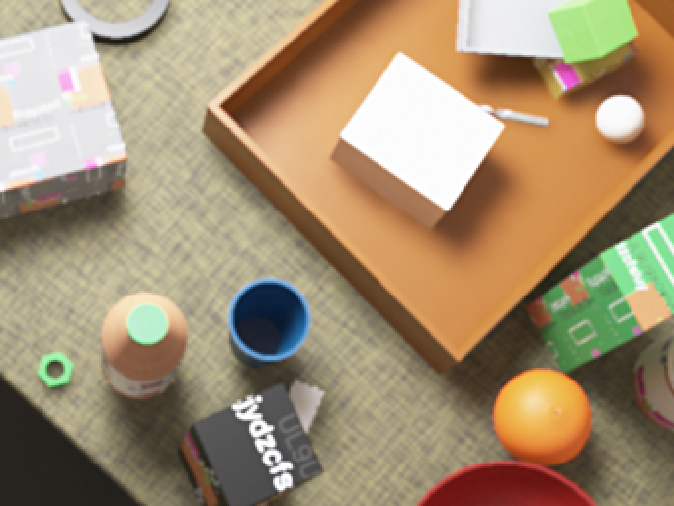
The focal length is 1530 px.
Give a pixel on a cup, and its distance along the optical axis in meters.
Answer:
(267, 321), 1.325 meters

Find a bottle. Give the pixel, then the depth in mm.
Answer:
(143,346), 1156 mm

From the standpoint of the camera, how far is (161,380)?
121.7 centimetres

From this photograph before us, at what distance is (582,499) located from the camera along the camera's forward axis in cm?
128.0

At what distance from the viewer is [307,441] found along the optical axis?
3.647ft

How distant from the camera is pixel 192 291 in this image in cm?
132.5

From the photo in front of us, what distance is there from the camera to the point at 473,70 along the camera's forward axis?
1410mm

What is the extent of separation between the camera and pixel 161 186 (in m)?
1.342

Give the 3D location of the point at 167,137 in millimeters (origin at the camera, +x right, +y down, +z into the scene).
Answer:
(-151, -102, 1353)

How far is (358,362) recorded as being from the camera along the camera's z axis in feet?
4.375

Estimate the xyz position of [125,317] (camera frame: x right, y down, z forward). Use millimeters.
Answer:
(-161, 49, 1166)

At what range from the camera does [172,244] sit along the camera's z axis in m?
1.332

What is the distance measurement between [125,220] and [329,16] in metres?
0.256
